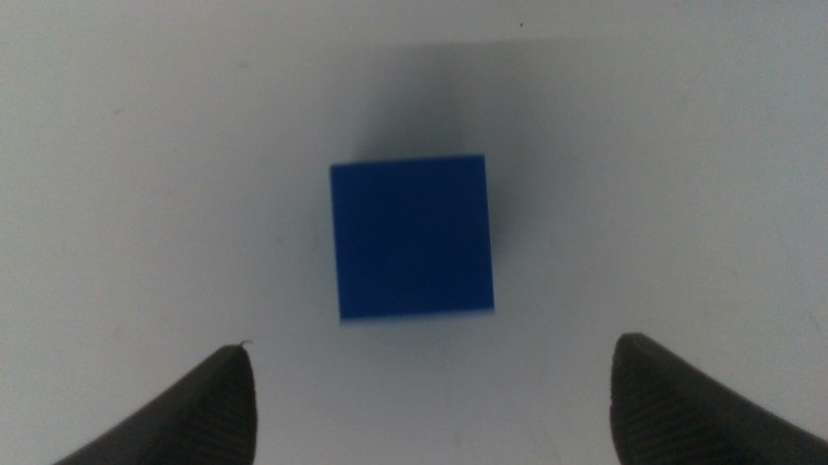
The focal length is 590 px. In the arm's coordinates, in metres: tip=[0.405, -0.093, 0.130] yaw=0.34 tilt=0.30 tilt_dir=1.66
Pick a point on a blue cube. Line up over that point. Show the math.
Blue cube: pixel (409, 202)
Spot straight below the gripper: (410, 312)
Error right in the image ≈ 0.001 m
Error up in the image ≈ 0.036 m
Image right, in the arm's axes = (cos(yaw), sin(yaw)) = (cos(0.34), sin(0.34)) = (0.943, 0.333)
Image up, in the arm's axes = (-sin(yaw), cos(yaw)) = (-0.333, 0.943)
Move = error right · image right + error up · image up = 0.001 · (0.943, 0.333) + 0.036 · (-0.333, 0.943) = (-0.011, 0.034) m
New position = tip + move = (0.405, -0.093) + (-0.011, 0.034) = (0.394, -0.059) m
Distance to move = √((-0.011)² + 0.034²) = 0.036 m
Already lined up (within 0.02 m)? 0.036 ≥ 0.02, so no
